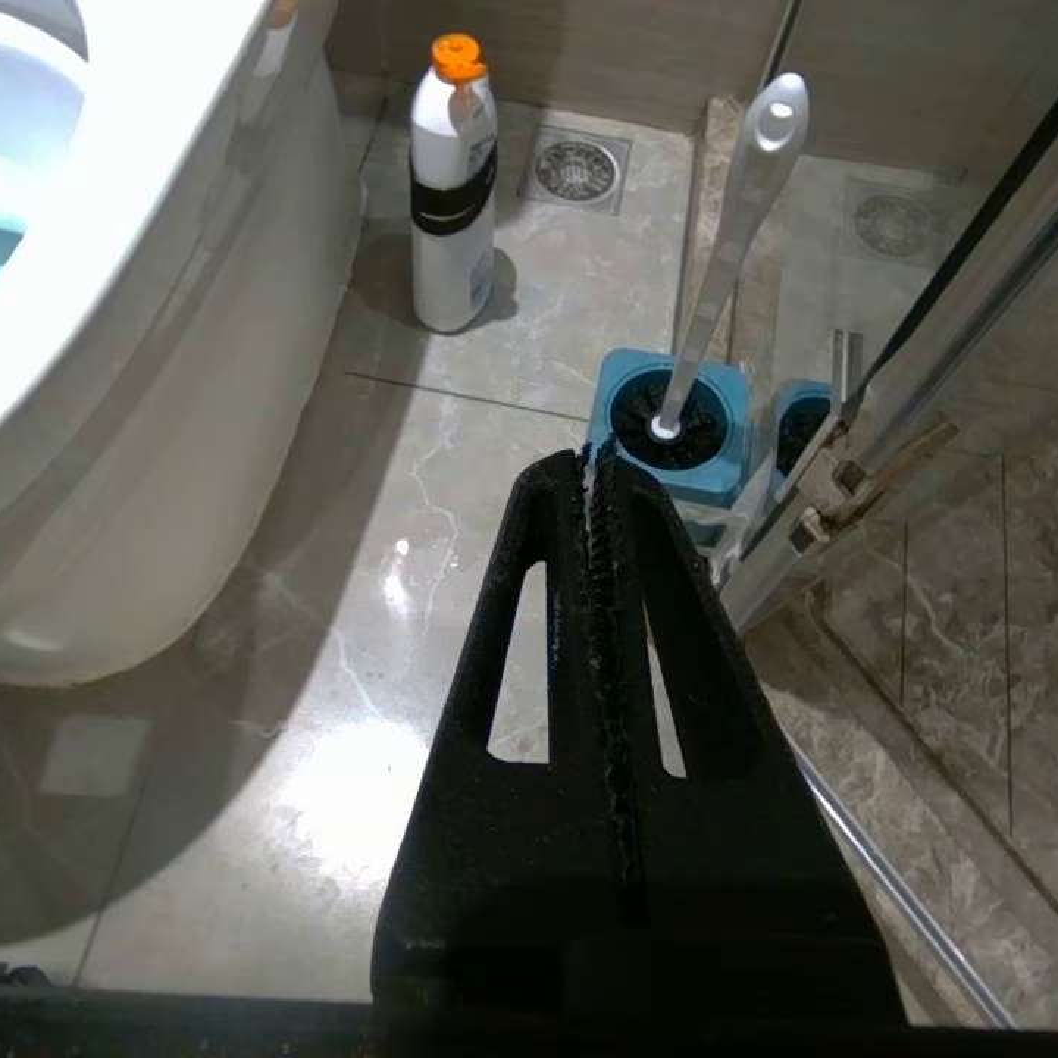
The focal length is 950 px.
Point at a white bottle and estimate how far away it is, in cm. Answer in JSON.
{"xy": [457, 119], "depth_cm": 65.1}
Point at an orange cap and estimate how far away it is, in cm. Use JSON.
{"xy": [457, 49], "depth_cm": 61.9}
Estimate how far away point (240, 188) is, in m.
0.49
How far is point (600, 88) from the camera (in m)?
0.95
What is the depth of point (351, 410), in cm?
81.7
